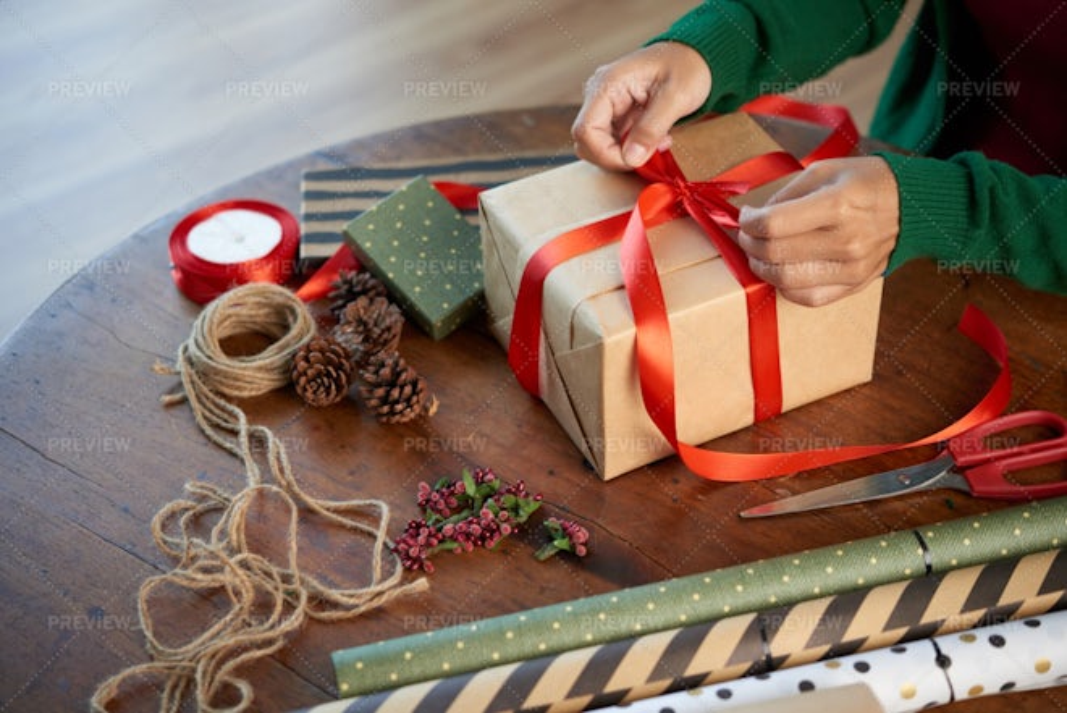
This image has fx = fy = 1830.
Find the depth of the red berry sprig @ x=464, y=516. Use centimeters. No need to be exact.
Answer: 120
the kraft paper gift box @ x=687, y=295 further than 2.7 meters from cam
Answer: no
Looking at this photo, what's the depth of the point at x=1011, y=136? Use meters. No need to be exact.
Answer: 1.48
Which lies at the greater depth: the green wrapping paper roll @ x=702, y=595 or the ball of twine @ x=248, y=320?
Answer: ball of twine
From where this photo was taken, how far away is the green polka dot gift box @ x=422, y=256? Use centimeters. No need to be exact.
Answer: 135
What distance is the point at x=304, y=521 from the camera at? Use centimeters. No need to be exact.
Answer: 121
